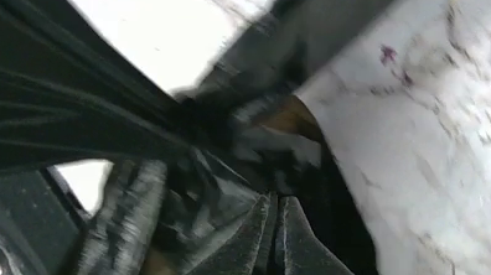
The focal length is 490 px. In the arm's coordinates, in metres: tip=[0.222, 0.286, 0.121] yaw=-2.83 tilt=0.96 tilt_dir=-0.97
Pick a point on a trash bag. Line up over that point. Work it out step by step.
Trash bag: pixel (14, 87)
Where the gripper would land: (370, 186)
Offset right in the image ≈ -0.041 m
Offset up in the image ≈ 0.032 m
Image right, in the arm's axes = (cos(yaw), sin(yaw)) = (cos(-2.83), sin(-2.83)) = (-0.952, -0.307)
Image up, in the arm's axes = (-sin(yaw), cos(yaw)) = (0.307, -0.952)
Move = offset right × image right + offset up × image up = -0.041 × (-0.952, -0.307) + 0.032 × (0.307, -0.952) = (0.049, -0.018) m
Goal = tip + move = (0.222, 0.286) + (0.049, -0.018) = (0.271, 0.268) m
Length of the move = √(0.049² + (-0.018)²) = 0.052 m
Already lined up (within 0.02 m)? 0.052 ≥ 0.02, so no
